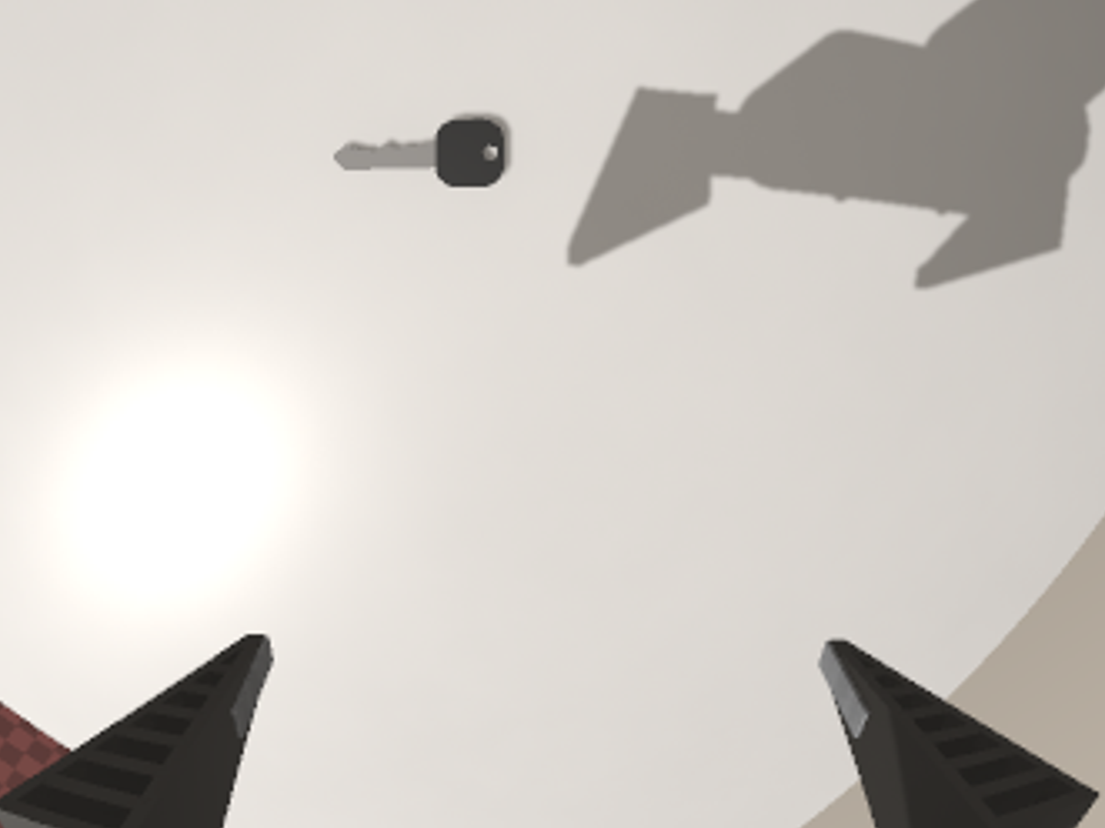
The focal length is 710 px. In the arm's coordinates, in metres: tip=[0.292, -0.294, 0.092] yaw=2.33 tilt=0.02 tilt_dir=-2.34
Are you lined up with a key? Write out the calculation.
Key: pixel (442, 155)
Spot straight below the gripper: (536, 440)
Error right in the image ≈ -0.029 m
Error up in the image ≈ 0.083 m
Image right, in the arm's axes = (cos(yaw), sin(yaw)) = (cos(2.33), sin(2.33)) = (-0.688, 0.725)
Image up, in the arm's axes = (-sin(yaw), cos(yaw)) = (-0.725, -0.688)
Move = error right × image right + error up × image up = -0.029 × (-0.688, 0.725) + 0.083 × (-0.725, -0.688) = (-0.040, -0.078) m
Target = tip + move = (0.292, -0.294) + (-0.040, -0.078) = (0.252, -0.372) m
Length of the move = √((-0.040)² + (-0.078)²) = 0.088 m
Lined up (within 0.02 m)? 0.088 ≥ 0.02, so no
